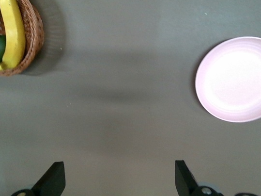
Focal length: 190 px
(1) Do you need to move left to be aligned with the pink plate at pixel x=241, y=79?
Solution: Nope
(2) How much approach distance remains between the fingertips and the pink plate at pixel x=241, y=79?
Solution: 10.9 in
